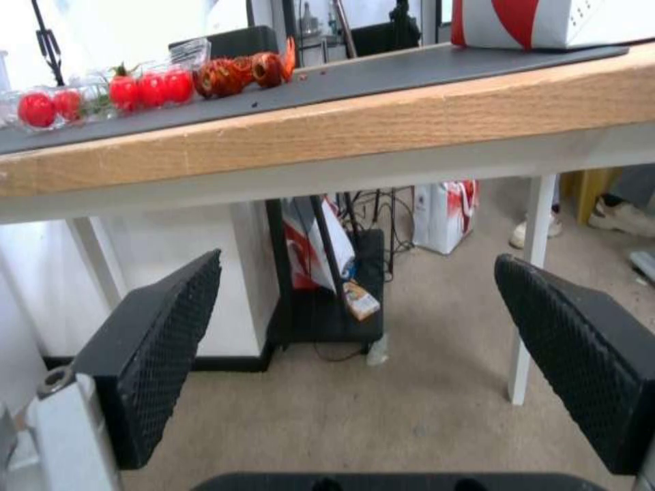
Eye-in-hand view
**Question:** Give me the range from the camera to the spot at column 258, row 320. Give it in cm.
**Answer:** ~122 cm

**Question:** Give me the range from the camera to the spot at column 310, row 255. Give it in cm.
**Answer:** ~132 cm

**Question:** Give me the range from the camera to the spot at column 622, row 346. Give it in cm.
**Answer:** ~7 cm

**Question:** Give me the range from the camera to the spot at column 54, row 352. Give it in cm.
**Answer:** ~136 cm

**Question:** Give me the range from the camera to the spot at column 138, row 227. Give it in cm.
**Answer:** ~109 cm

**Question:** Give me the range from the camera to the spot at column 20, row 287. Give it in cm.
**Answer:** ~127 cm

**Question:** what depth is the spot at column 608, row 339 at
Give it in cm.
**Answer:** ~8 cm

